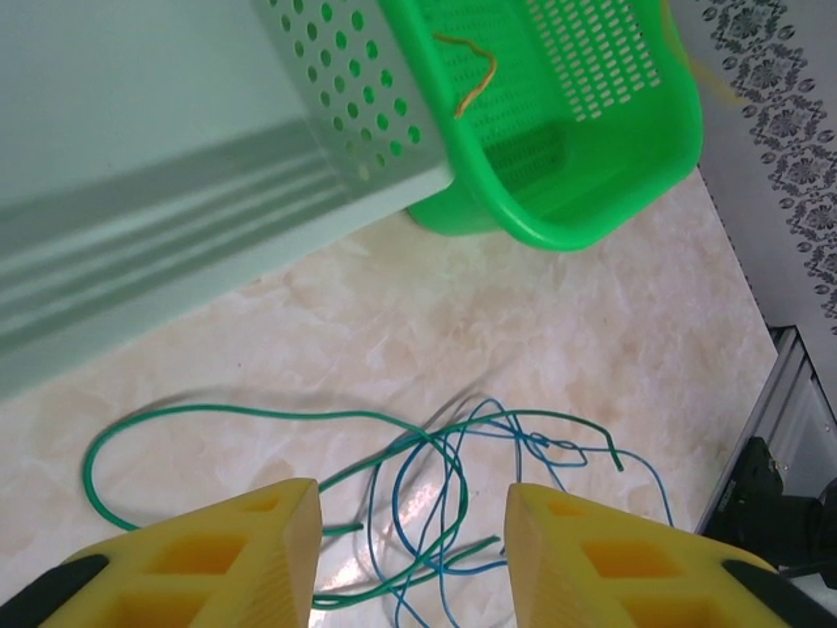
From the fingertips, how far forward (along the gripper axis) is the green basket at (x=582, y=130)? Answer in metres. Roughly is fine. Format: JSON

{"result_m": 0.38}

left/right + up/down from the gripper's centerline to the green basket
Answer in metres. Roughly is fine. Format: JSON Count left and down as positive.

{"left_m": -0.14, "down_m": -0.03}

